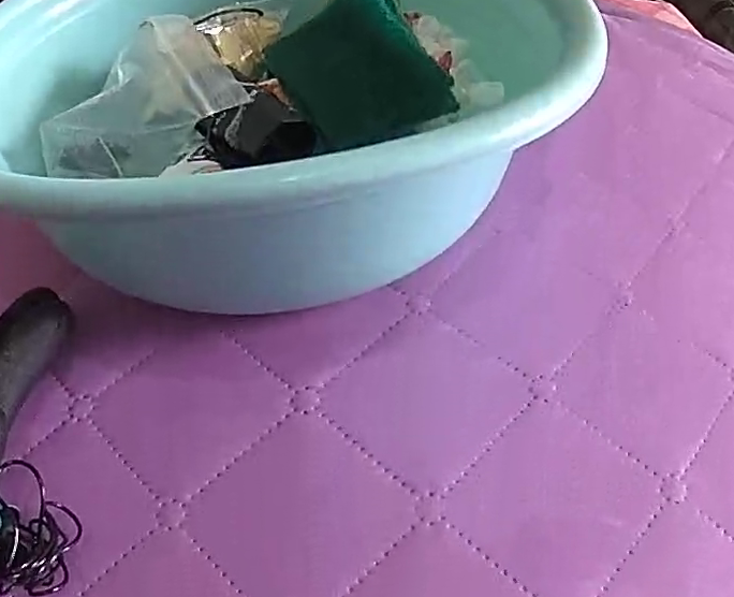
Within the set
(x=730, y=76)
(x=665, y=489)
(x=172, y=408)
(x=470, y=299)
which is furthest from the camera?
(x=730, y=76)

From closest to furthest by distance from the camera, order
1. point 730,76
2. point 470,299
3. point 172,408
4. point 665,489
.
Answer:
point 665,489, point 172,408, point 470,299, point 730,76

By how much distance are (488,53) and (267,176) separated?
0.178 meters

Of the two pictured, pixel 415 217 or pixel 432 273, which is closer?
pixel 415 217

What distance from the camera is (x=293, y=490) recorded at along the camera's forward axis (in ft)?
0.662

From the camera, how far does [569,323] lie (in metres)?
0.244

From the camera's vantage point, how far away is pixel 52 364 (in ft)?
0.778

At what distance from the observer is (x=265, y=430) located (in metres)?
0.217

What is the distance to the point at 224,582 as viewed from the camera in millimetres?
181

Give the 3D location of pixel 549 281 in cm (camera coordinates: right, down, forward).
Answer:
(7.3, -0.9, 25.8)

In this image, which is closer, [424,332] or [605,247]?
[424,332]

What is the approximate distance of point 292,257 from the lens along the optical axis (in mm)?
203

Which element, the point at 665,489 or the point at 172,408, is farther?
the point at 172,408

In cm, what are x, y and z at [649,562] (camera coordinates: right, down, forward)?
(9.1, 7.6, 18.1)

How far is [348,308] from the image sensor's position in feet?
0.826

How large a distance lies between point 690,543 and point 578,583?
42mm

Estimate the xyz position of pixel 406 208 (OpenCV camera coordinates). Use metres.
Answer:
(0.012, -0.028, 0.202)

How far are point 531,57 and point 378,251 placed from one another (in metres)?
0.116

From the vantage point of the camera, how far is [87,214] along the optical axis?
0.153 meters

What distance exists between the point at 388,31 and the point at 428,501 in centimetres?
17.9

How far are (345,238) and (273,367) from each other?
61 millimetres

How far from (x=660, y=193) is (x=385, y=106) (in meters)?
0.136

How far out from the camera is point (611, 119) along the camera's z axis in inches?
13.21
